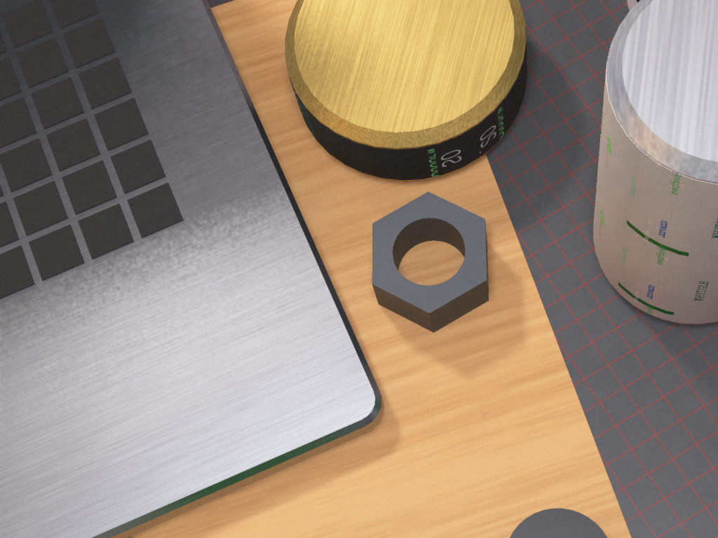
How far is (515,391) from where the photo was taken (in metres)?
0.49

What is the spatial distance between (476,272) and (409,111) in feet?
0.20

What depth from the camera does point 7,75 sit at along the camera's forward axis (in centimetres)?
54.2

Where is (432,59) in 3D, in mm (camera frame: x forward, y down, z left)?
(498, -72, -25)

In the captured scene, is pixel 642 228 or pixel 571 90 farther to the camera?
pixel 571 90

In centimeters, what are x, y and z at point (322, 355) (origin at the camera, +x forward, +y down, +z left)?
(48.8, 2.9, 1.2)

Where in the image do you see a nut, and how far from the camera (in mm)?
(417, 230), 500 mm

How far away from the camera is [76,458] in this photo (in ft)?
1.59

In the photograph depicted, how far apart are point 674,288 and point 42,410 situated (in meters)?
0.21

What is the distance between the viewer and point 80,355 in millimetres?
498

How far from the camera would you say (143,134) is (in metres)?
0.53

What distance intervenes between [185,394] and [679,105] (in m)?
0.20

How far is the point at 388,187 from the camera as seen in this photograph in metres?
0.52

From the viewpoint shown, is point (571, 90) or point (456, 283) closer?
point (456, 283)

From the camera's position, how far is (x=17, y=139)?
20.92 inches

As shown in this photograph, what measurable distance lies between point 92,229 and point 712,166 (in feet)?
0.76

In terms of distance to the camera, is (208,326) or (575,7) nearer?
(208,326)

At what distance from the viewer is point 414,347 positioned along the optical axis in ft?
1.63
